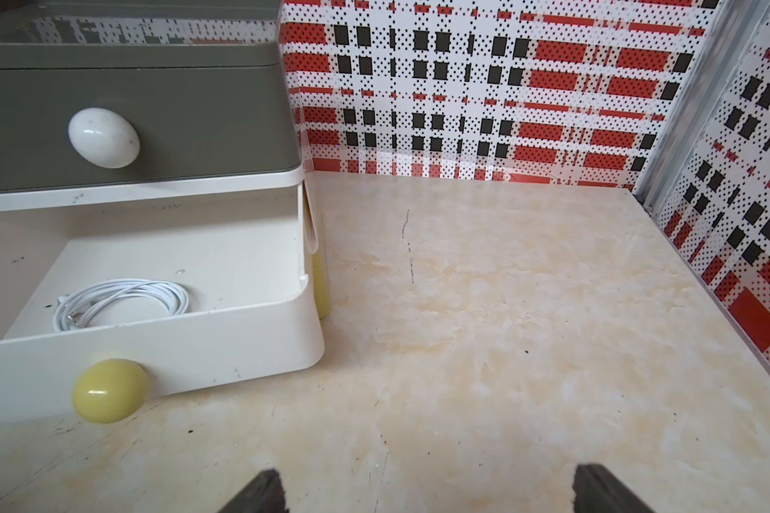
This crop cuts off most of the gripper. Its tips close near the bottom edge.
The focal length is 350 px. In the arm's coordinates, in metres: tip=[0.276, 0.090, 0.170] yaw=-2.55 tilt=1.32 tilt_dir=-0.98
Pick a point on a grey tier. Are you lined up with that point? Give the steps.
Grey tier: at (169, 100)
Going straight down, the gripper lands: below the picture
Offset right in the picture ≈ -0.154 m
Offset up in the picture ≈ 0.180 m
Picture right, in the arm's axes = (cos(yaw), sin(yaw)) = (cos(-2.55), sin(-2.55)) = (-0.830, -0.558)
Picture up, in the arm's axes = (-sin(yaw), cos(yaw)) = (0.558, -0.830)
Move = offset right × picture right + offset up × picture up = -0.154 × (-0.830, -0.558) + 0.180 × (0.558, -0.830) = (0.228, -0.063) m
Goal = tip + move = (0.276, 0.090) + (0.228, -0.063) = (0.504, 0.027) m
Length of the move = √(0.228² + (-0.063)²) = 0.237 m
Lined up (within 0.02 m)? 0.237 ≥ 0.02, so no
